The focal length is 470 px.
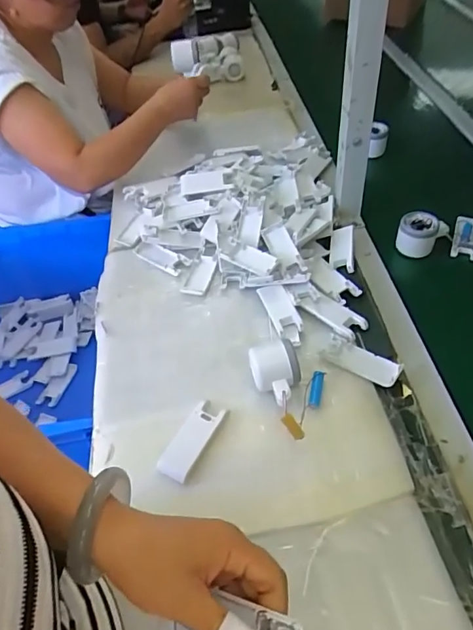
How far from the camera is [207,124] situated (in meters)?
1.117

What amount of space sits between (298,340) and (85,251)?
62.7 cm

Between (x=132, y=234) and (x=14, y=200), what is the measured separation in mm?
465

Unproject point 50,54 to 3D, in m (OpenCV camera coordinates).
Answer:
(-0.398, -0.559, 0.998)

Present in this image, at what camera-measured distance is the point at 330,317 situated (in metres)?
0.669

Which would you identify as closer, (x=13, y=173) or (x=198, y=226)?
(x=198, y=226)

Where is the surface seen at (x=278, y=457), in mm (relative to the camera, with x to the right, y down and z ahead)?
(47, 162, 530)

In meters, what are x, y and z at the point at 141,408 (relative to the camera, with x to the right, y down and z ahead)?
(-0.121, 0.118, 0.590)

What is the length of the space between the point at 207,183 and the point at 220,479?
547mm

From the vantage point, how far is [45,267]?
3.512 ft

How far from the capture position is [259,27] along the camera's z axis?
154.4 cm

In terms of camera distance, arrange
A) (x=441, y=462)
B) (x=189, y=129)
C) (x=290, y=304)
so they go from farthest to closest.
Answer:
(x=189, y=129)
(x=290, y=304)
(x=441, y=462)

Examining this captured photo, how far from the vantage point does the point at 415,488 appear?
49.8 cm

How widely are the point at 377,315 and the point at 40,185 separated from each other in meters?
0.830

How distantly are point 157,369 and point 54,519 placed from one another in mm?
336

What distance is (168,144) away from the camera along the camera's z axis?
117.3 cm

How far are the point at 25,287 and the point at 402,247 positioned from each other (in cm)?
83.7

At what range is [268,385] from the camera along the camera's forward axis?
0.576 meters

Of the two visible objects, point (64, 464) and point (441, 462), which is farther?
point (441, 462)

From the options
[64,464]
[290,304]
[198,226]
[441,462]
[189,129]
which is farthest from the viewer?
[189,129]

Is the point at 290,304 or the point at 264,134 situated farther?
the point at 264,134

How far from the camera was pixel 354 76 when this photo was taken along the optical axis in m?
0.668

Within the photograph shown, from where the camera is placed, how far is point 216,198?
81.4cm
